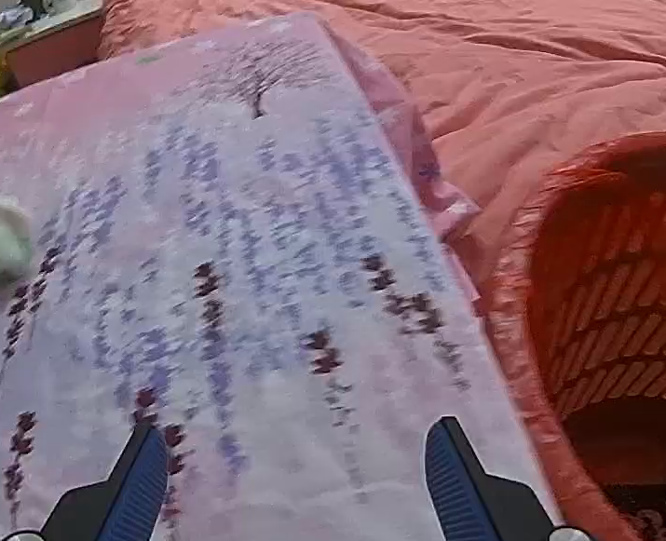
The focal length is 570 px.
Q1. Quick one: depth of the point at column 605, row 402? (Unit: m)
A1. The depth is 0.396 meters.

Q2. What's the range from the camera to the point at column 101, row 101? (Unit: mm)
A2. Around 385 millimeters.

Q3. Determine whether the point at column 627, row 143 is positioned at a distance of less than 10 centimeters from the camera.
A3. no

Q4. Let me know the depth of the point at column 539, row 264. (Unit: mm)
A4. I'd estimate 242 millimeters.

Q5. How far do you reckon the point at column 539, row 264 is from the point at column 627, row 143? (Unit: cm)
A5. 9.8 centimeters

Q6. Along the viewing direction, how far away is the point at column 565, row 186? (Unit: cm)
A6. Maybe 25.4 centimeters.

